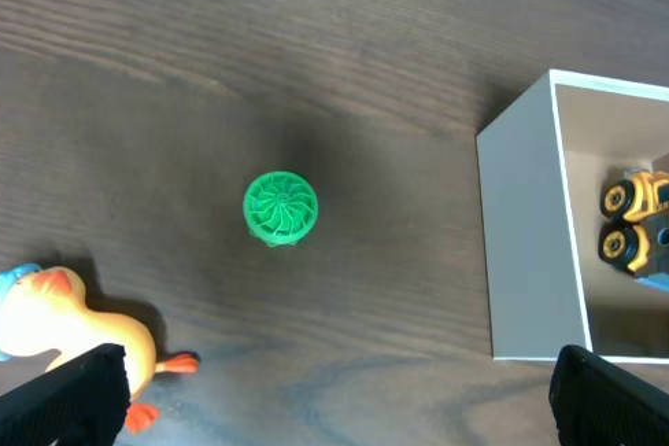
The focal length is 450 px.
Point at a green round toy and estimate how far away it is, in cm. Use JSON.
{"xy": [280, 203], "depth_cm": 30.4}
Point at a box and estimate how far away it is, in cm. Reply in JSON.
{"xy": [587, 128], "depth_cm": 35.4}
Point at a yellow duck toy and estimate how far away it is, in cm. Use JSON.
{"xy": [33, 319], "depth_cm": 24.2}
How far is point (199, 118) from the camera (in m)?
0.344
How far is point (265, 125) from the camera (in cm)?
35.4
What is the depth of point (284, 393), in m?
0.297
